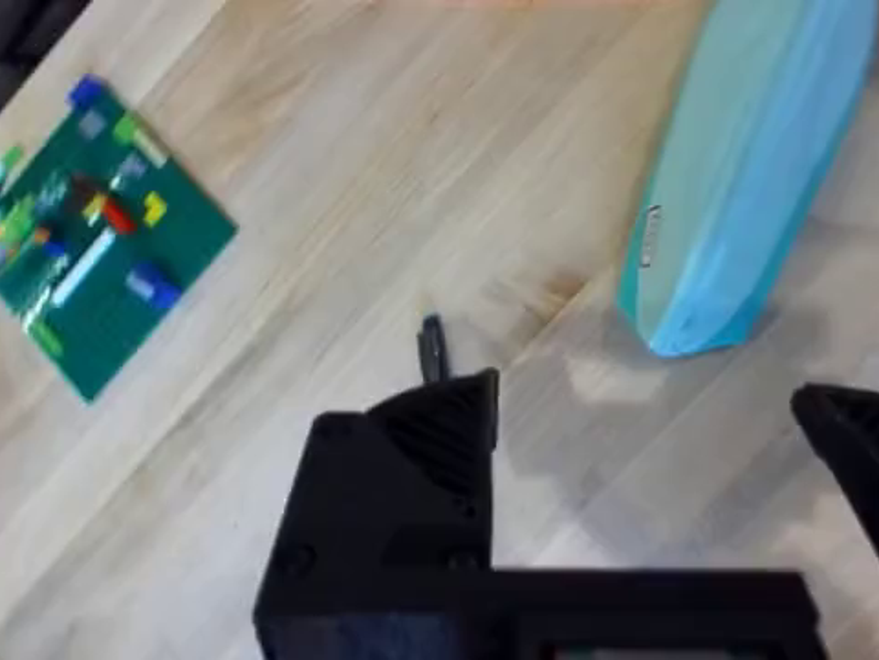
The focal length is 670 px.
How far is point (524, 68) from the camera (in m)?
0.414
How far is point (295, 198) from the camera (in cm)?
44.4
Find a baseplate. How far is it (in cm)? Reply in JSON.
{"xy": [103, 323], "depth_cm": 46.9}
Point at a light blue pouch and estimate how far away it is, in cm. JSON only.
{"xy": [773, 81], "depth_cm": 29.1}
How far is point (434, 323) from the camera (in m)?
0.411
